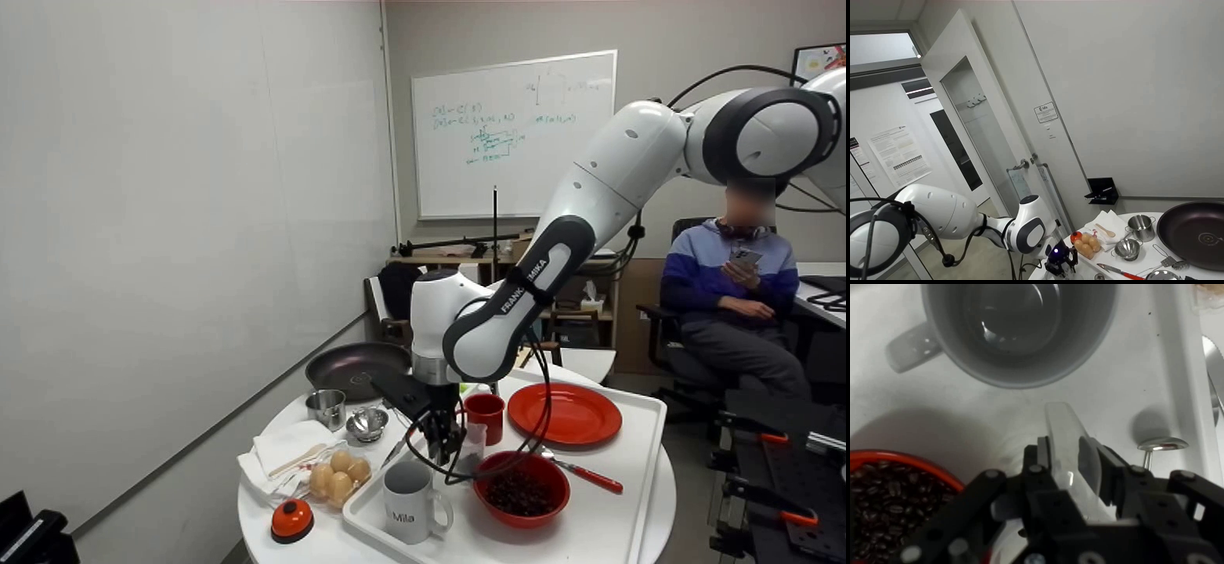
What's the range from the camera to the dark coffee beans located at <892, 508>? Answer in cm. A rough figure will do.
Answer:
About 22 cm from the camera.
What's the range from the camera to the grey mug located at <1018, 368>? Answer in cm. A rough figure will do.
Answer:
About 15 cm from the camera.
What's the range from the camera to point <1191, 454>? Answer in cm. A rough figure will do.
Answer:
About 25 cm from the camera.
